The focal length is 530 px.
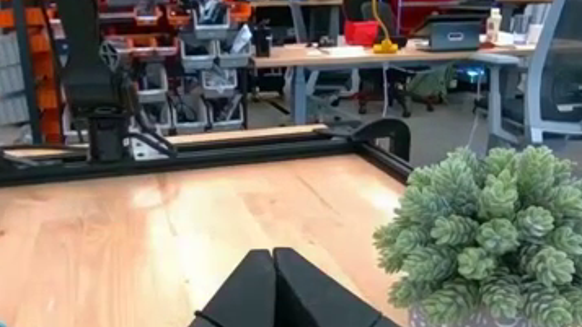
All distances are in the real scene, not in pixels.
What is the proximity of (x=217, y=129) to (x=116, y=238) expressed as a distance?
71.54 inches

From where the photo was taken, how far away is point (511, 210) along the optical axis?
303 mm

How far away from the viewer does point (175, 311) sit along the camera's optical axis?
40.3 centimetres

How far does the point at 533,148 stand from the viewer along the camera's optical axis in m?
0.324

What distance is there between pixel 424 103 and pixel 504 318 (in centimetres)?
397.9

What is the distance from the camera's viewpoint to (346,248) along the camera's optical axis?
1.679 ft

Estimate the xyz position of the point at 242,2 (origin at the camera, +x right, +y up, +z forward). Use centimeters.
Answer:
(-20.9, 67.1, 221.0)

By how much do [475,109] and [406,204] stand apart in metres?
4.019

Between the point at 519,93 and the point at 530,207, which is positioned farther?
the point at 519,93

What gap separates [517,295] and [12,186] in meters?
0.598

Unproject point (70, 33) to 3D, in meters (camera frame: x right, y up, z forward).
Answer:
(-0.261, 0.156, 0.602)

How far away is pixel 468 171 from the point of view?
325 mm

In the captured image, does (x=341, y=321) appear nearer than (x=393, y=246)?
Yes

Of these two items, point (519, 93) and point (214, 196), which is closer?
point (214, 196)

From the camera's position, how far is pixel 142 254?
19.16 inches

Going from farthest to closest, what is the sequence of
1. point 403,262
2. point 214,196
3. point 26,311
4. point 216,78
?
point 216,78
point 214,196
point 26,311
point 403,262

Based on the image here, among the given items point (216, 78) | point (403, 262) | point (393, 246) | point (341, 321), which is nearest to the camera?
point (341, 321)

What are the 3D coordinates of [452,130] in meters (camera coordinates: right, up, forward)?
(1.080, 0.219, 3.790)

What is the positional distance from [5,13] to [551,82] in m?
2.380

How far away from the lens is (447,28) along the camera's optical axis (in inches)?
102.59

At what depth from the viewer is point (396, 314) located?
412 millimetres

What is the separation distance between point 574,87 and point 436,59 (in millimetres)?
553

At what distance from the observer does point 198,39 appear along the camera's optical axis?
216.3 cm
